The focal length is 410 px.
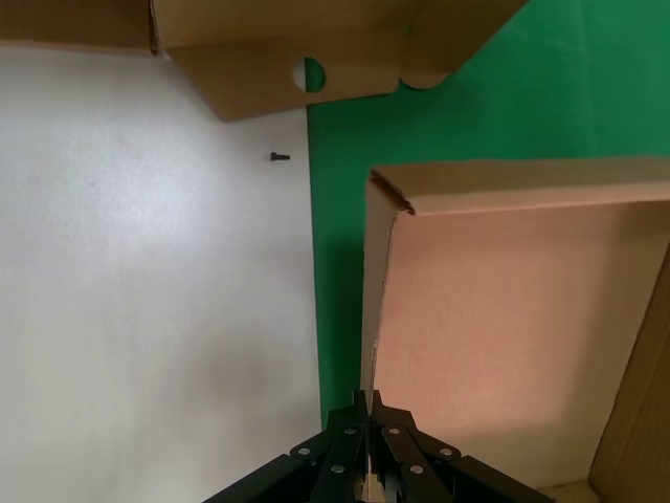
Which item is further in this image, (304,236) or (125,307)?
(304,236)

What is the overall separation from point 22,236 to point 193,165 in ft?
0.337

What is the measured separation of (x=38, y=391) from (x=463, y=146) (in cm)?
32.4

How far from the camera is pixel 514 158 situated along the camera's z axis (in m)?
0.333

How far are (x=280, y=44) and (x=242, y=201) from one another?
111 mm

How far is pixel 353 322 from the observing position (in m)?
0.284

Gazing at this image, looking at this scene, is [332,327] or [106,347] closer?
[106,347]

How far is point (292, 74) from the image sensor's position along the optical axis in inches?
11.02

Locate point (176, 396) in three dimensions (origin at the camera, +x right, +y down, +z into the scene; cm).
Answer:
(-9.8, 8.7, 24.8)

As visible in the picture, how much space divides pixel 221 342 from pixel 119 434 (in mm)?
77

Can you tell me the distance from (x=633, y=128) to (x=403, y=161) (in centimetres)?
24.7

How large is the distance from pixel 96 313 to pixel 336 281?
0.485 feet

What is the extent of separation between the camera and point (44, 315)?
23.0cm

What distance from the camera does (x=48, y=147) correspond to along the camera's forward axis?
23.6 centimetres

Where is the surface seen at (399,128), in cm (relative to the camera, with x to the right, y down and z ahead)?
(4.6, -9.3, 30.4)

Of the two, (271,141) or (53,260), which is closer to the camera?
(53,260)

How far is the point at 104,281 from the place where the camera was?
240 mm

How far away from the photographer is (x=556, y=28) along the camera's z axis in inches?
14.03

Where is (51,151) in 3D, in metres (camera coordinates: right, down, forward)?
(-0.166, -0.060, 0.236)

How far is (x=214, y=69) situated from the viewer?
0.262 meters

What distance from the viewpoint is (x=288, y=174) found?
278mm
